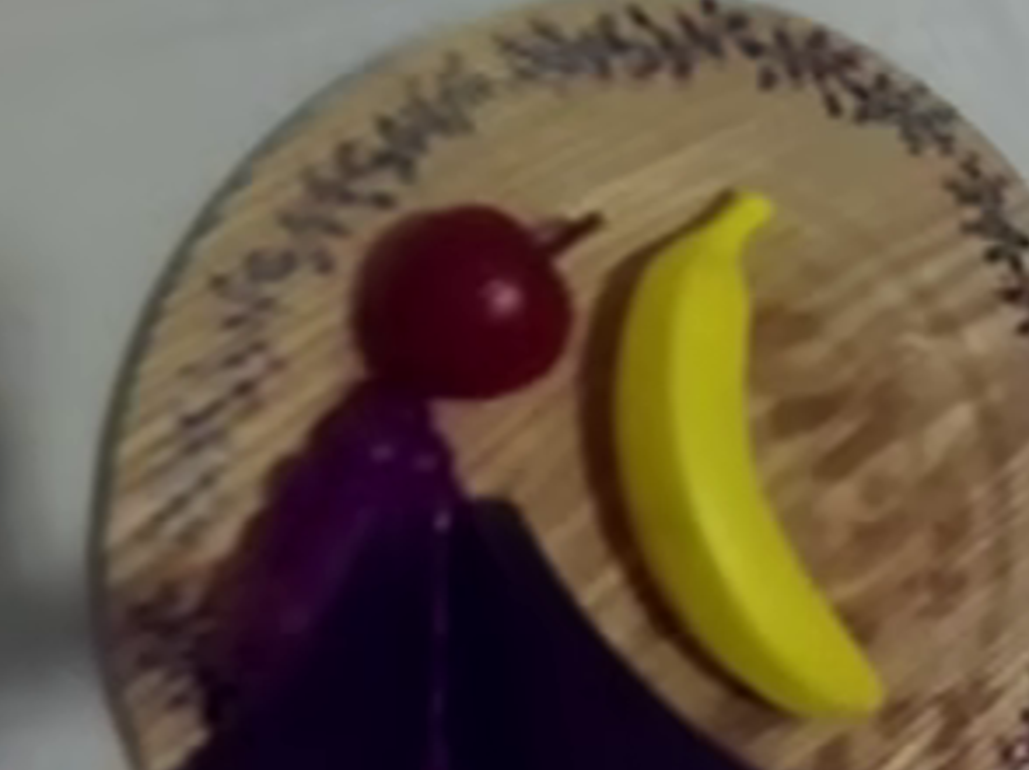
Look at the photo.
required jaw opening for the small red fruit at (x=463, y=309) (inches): 2.2
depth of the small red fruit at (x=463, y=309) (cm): 34.4
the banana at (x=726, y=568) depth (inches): 13.8
